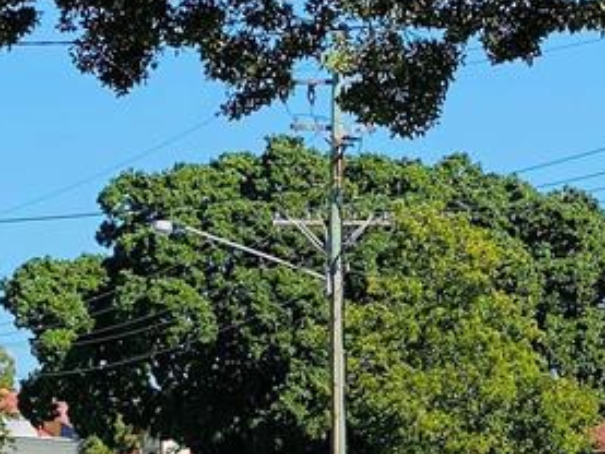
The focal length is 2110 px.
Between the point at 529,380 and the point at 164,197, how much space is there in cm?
1732

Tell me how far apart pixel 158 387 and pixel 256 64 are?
5360 centimetres

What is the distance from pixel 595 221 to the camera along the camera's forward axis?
6757 centimetres

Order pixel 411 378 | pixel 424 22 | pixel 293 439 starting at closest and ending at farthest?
pixel 424 22 < pixel 411 378 < pixel 293 439

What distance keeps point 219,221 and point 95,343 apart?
6.14 meters

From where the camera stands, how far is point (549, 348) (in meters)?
63.8

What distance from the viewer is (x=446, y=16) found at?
1127cm

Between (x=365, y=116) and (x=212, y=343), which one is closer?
(x=365, y=116)

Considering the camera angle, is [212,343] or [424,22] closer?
[424,22]

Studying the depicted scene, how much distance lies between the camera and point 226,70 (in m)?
11.6

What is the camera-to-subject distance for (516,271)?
206ft

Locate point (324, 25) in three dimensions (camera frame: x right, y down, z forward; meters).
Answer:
(0.12, -1.10, 11.62)

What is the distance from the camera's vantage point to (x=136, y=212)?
6595 cm

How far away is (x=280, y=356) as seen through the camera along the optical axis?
60.9 m

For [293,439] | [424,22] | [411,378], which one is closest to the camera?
[424,22]

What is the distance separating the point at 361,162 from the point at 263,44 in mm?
54790

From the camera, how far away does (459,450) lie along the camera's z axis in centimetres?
5053

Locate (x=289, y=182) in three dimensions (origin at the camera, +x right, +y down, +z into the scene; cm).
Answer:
(-42, -141, 6669)

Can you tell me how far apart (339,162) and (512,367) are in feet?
46.9

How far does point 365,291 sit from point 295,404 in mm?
3786

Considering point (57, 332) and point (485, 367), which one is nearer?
point (485, 367)

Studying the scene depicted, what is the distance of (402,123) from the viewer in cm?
1147

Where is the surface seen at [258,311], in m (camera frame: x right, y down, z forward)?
(-1.26, 2.44, 61.17)
